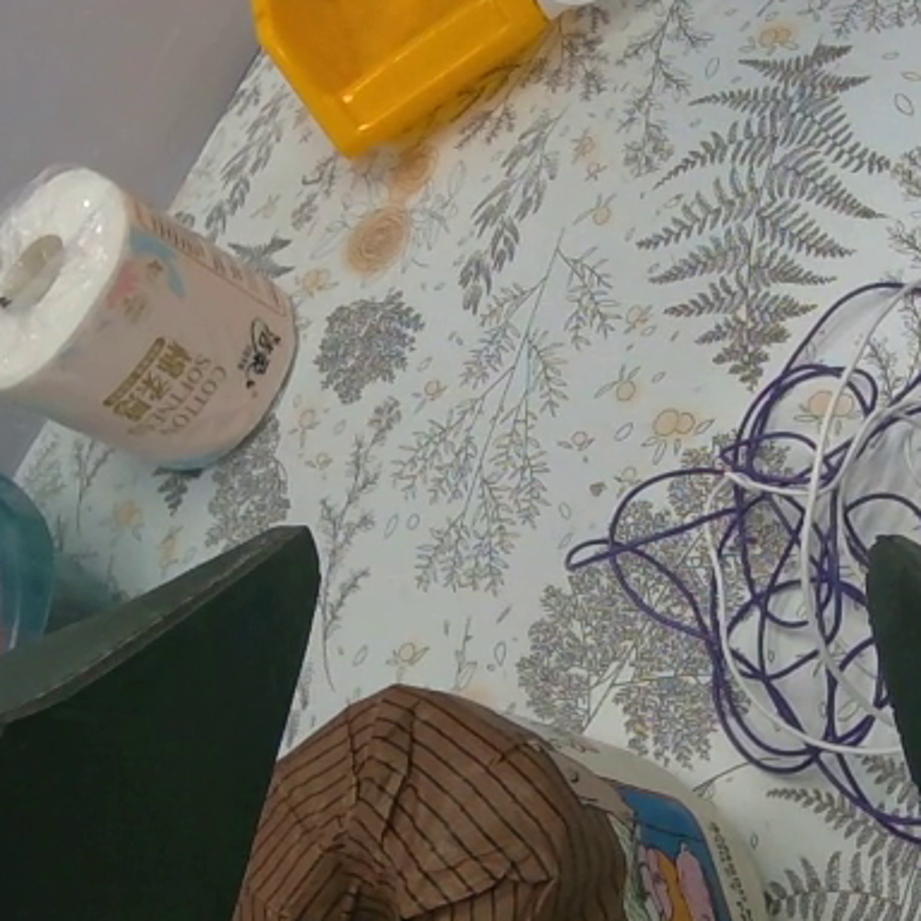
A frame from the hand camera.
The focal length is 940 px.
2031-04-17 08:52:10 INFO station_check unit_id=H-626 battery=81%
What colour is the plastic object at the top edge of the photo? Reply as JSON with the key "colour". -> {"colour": "yellow-orange"}
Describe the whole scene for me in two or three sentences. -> A surface with a pattern of ferns, sprigs and flowers is seen from above, with dark gripper jaws at the left and right edges. On it are a wrapped roll of white paper, a tangle of thin cords, a bright plastic object and a container with a striped brown top. Part of a teal object shows at the left edge.
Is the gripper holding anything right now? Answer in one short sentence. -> No, the gripper's jaws are open and don't appear to be holding anything.
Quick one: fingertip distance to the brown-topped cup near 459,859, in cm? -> Roughly 9.1 centimeters.
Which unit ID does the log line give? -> The unit ID is H-626.
